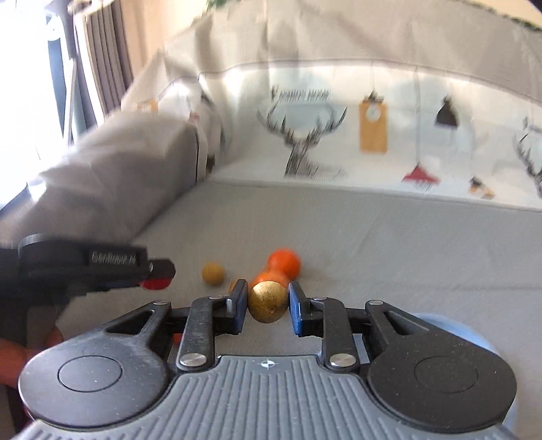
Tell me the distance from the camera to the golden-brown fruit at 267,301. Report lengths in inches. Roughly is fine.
5
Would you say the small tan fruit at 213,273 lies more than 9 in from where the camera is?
yes
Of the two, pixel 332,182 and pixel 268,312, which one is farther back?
pixel 332,182
